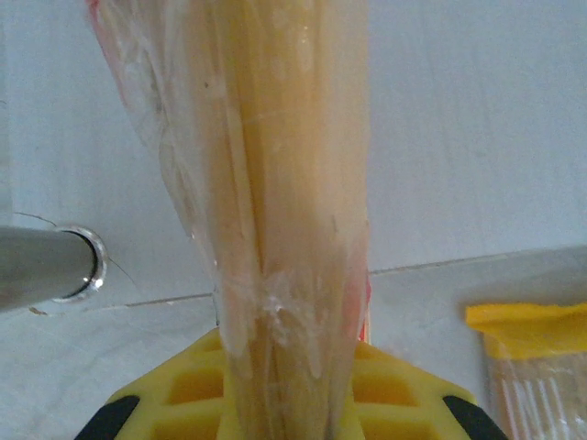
Roughly how much farther back than point (x=426, y=378) is point (x=90, y=357)? 5.3 inches
How far apart are point (x=464, y=105) and point (x=520, y=221) in real space, point to point? 2.1 inches
Need to know the nearer one: point (x=251, y=233) or point (x=520, y=221). point (x=251, y=233)
Distance of point (x=251, y=233) relative to point (x=423, y=187)? 4.3 inches
Could you estimate how far point (x=423, y=187) is from the camera? 5.8 inches
